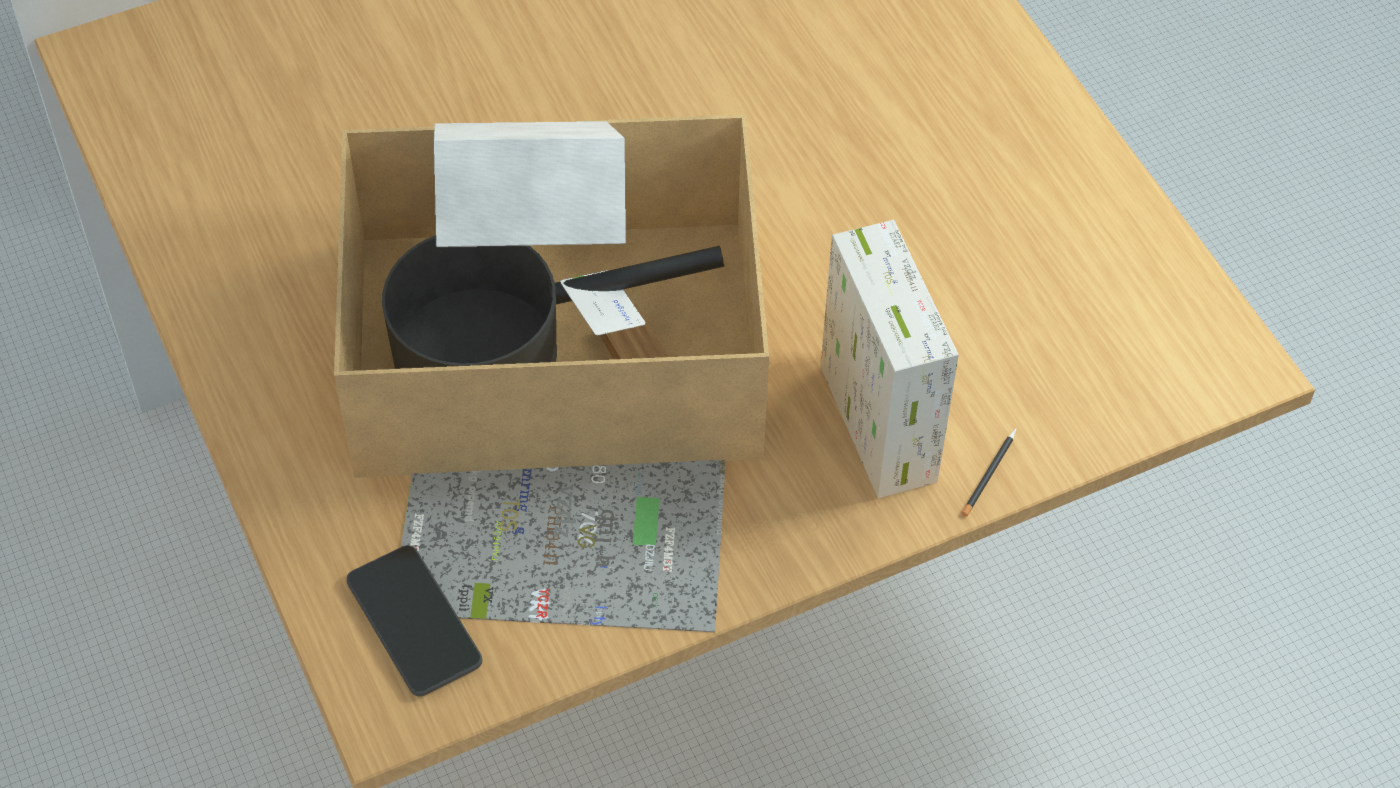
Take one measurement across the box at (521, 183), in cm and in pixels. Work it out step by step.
True size ≈ 17.0 cm
Edge pixels: (435, 185), (624, 182)
Apparent size = √((624 − 435)² + (185 − 182)²) = 189 px
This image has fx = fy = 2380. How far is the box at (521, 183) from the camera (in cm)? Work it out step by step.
Distance from the camera = focal length × true size ÷ apparent size = 2380 × 17.0 ÷ 189 = 214.1 cm
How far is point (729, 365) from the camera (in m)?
2.205
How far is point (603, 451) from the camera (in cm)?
230.8
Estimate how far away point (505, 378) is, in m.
2.201
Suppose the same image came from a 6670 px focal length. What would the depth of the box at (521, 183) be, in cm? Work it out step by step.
Distance from the camera = focal length × true size ÷ apparent size = 6670 × 17.0 ÷ 189 = 599.9 cm
